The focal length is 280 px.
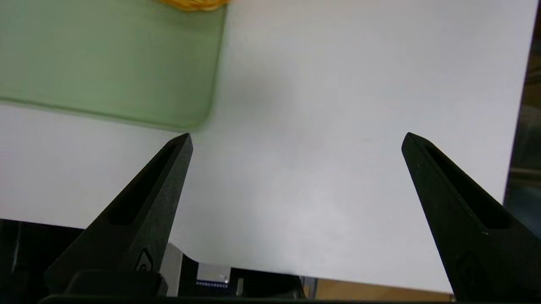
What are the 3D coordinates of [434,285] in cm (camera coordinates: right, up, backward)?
(21.6, -17.7, -36.5)

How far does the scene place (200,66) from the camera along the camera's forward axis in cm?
34.6

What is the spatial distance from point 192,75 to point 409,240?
355 mm

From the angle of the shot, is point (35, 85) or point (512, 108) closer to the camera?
point (35, 85)

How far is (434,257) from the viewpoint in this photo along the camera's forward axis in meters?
0.363

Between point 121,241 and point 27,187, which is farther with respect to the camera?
point 27,187

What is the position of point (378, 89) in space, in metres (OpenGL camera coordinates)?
(0.137, 0.084, -0.356)

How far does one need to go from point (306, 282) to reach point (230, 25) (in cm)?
35.3

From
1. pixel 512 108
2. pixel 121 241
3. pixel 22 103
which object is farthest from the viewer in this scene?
pixel 512 108

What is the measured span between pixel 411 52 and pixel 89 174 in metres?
0.443

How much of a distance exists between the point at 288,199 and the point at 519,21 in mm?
388

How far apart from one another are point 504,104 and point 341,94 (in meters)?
0.222

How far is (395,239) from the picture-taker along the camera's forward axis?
1.183 ft

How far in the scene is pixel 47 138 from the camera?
341 mm

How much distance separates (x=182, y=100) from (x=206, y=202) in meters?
0.133

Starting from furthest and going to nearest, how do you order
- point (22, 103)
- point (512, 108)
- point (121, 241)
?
point (512, 108)
point (22, 103)
point (121, 241)

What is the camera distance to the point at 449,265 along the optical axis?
84 mm

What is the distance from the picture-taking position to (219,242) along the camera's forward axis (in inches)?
13.88

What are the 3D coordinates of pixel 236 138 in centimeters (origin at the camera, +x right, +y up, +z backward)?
(-4.6, 1.9, -35.1)

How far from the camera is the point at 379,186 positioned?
0.358 metres

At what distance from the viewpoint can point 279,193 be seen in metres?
0.354

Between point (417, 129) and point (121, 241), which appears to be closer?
point (121, 241)

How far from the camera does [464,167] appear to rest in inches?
14.27
